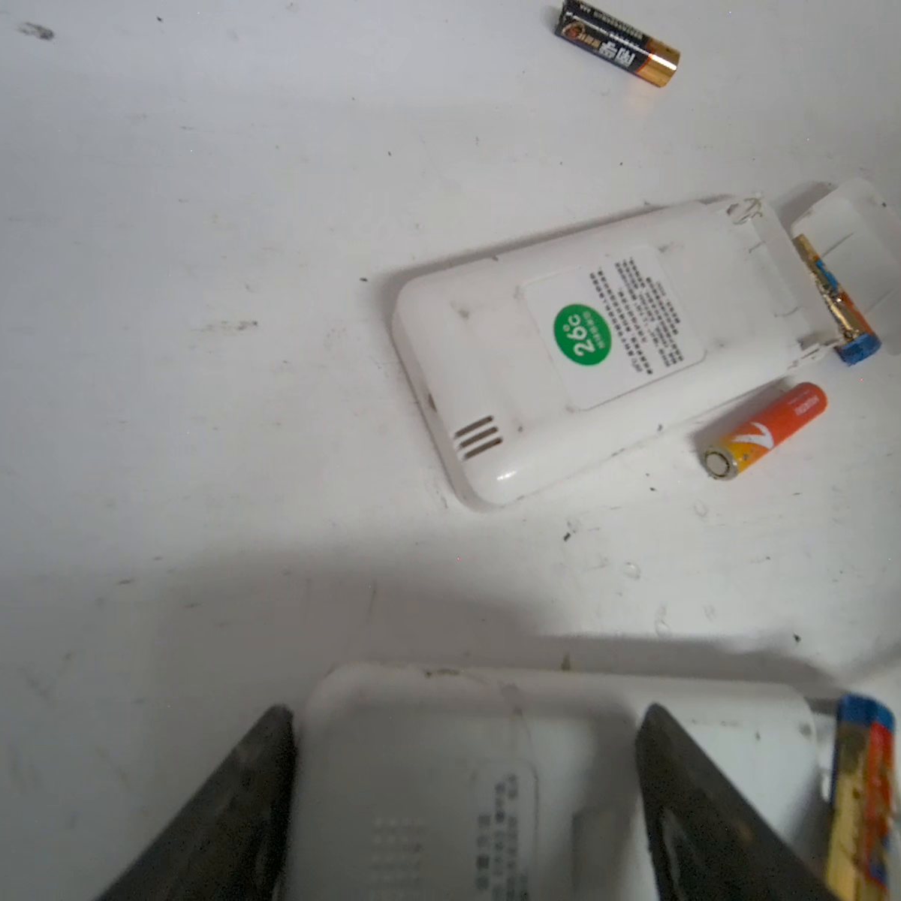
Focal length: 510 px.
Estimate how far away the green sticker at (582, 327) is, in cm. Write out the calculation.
Real size ≈ 1.4 cm
Endpoints: (582, 305), (582, 364)
Size in pixels = 364 - 305 = 59 px
Distance = focal length × real size / size in pixels = 510 × 1.4 / 59 = 12.1 cm
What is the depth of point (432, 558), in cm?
11.4
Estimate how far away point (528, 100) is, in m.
0.16
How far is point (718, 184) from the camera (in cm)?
17.2
